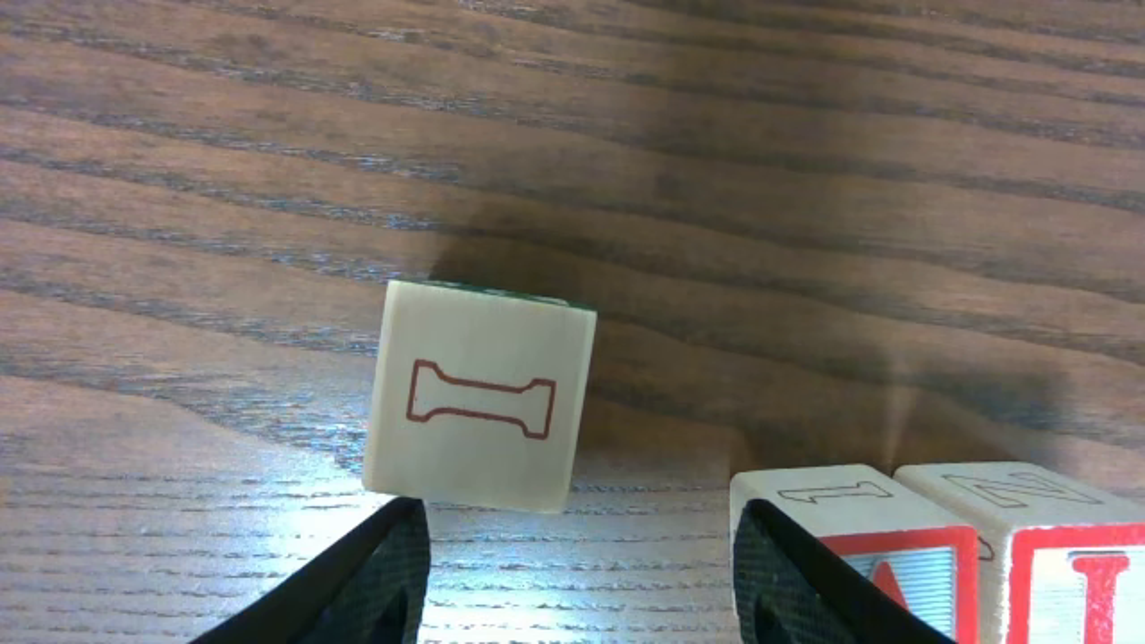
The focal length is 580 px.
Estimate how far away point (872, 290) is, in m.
0.12
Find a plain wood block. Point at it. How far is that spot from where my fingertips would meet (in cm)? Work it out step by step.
Where the fingertips would meet: pixel (571, 528), depth ≈ 9.5 cm
Plain wood block: pixel (483, 349), depth ≈ 8.0 cm
Forward = object depth - fingertip depth = 8.0 - 9.5 = -1.5 cm
Right of the fingertips ≈ -1.2 cm
Down from the fingertips ≈ -3.0 cm
Straight-line distance = sqrt(forward^2 + right^2 + down^2) = sqrt((-1.5)^2 + (-1.2)^2 + (-3.0)^2) = 3.6 cm
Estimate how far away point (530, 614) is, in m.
0.12
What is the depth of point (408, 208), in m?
0.11
